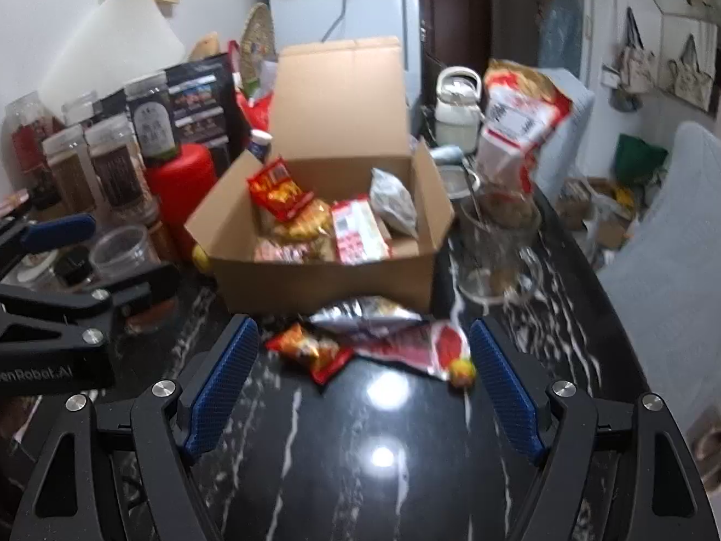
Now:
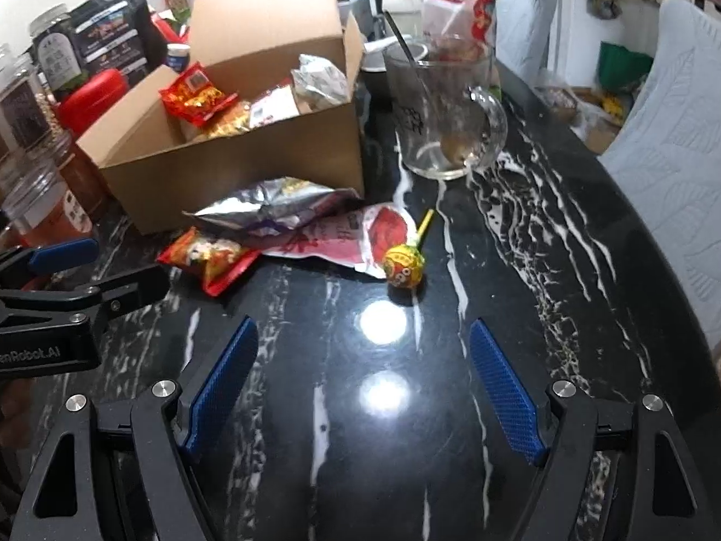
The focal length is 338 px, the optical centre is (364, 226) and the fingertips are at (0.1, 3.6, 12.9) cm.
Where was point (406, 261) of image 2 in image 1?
[464, 370]
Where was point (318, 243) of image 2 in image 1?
[399, 349]
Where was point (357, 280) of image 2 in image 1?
[426, 379]
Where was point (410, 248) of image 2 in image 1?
[465, 360]
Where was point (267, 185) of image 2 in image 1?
[364, 302]
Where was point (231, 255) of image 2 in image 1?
[333, 353]
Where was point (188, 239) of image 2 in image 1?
[297, 335]
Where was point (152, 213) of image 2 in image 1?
[249, 300]
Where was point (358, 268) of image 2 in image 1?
[429, 371]
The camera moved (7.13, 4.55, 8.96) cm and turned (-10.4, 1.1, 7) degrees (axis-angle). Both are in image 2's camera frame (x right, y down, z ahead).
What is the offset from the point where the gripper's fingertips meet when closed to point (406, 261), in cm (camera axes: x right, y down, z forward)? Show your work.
In image 1: (464, 370)
Lens distortion: too large to triangulate
Depth by eye ≈ 19.9 cm
Right of the camera = (x − centre x) × depth ÷ focal length = (406 − 364) × 19.9 ÷ 338 = 2.5 cm
Down from the camera = (y − centre y) × depth ÷ focal length = (261 − 226) × 19.9 ÷ 338 = 2.1 cm
Offset = (right, down, depth) − fingertips = (2.5, 2.1, 19.9) − (0.1, 3.6, 12.9) = (2.4, -1.5, 7.0) cm
Between the fingers? no
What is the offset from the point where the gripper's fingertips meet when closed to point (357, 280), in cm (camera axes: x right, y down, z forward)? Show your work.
In image 1: (426, 379)
Lens distortion: too large to triangulate
Depth by eye ≈ 22.5 cm
Right of the camera = (x − centre x) × depth ÷ focal length = (357 − 364) × 22.5 ÷ 338 = -0.5 cm
Down from the camera = (y − centre y) × depth ÷ focal length = (280 − 226) × 22.5 ÷ 338 = 3.6 cm
Offset = (right, down, depth) − fingertips = (-0.5, 3.6, 22.5) − (0.1, 3.6, 12.9) = (-0.6, 0.0, 9.6) cm
Between the fingers? no
